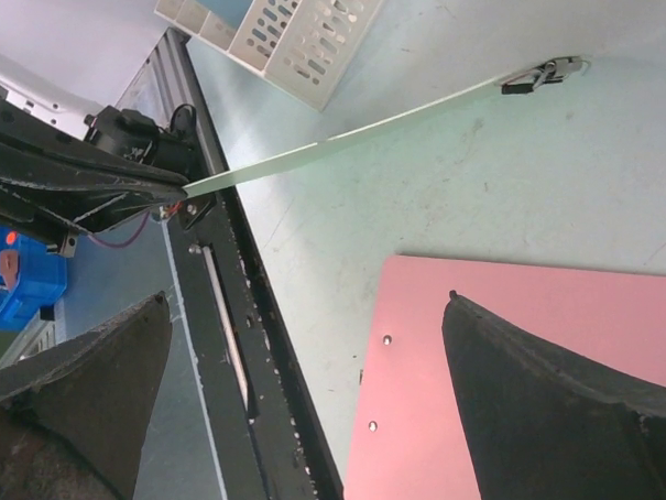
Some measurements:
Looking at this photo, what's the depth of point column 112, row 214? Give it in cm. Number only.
32.8
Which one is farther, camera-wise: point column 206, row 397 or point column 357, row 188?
point column 206, row 397
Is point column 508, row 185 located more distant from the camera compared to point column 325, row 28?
No
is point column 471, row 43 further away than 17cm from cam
Yes
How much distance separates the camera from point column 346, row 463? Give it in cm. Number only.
41.7
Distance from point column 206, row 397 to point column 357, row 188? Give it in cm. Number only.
30.0
